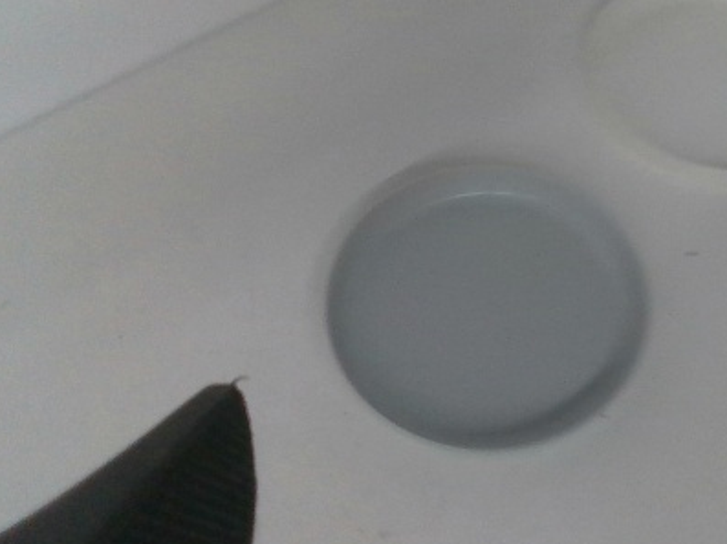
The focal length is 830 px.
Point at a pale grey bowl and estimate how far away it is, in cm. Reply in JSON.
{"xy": [486, 301], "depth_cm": 50.1}
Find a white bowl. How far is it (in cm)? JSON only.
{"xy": [716, 66], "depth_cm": 60.7}
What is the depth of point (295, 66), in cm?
60.4
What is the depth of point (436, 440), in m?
0.45
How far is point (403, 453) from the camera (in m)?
0.45
